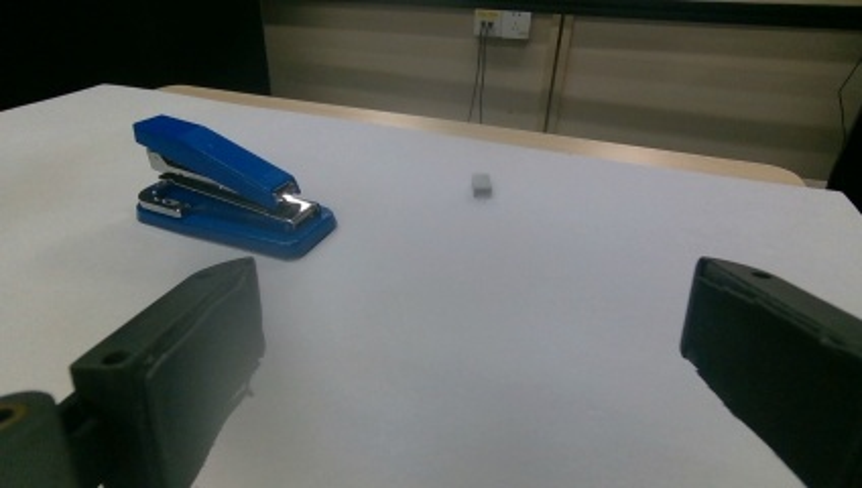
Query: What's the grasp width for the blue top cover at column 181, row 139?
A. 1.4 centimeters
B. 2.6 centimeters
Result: B. 2.6 centimeters
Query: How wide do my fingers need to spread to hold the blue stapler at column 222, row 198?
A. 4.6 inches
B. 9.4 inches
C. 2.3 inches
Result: C. 2.3 inches
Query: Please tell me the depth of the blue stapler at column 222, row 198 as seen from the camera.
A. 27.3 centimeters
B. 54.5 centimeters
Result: A. 27.3 centimeters
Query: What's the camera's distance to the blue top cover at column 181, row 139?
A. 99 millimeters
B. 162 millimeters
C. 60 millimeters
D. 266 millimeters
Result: D. 266 millimeters
